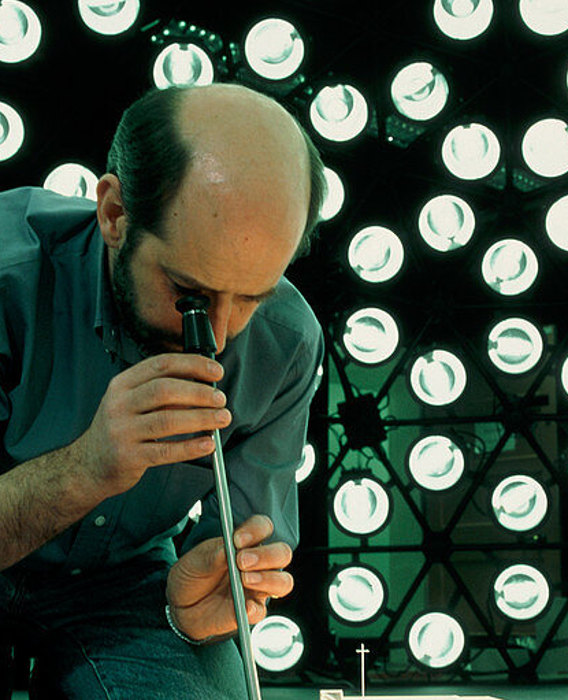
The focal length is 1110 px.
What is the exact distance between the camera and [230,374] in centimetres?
180

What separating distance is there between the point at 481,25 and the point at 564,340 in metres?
1.33

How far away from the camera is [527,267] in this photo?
4.61m

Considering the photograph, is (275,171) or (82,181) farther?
(82,181)

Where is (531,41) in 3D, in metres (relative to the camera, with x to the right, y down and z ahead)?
(1.00, -1.24, 4.50)

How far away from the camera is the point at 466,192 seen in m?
4.60

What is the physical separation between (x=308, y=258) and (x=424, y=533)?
48.1 inches

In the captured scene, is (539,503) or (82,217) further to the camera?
(539,503)

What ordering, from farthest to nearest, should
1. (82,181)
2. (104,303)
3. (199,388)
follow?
(82,181)
(104,303)
(199,388)

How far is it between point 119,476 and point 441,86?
11.7 feet

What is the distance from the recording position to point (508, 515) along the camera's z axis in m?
4.51

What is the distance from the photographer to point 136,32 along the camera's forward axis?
4356 mm

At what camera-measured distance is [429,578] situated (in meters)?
4.52

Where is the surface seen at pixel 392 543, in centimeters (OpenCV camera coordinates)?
(45, 80, 457)

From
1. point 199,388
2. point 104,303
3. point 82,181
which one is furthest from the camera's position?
point 82,181

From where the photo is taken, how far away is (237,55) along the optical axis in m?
4.50

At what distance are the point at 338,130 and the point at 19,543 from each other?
336 cm

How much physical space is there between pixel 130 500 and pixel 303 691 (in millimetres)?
2724

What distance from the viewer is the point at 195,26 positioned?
14.8ft

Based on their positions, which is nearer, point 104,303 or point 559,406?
point 104,303

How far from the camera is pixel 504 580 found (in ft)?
14.6

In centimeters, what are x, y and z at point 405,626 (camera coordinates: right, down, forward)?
(50, 113, 446)

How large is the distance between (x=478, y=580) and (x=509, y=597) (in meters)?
0.16
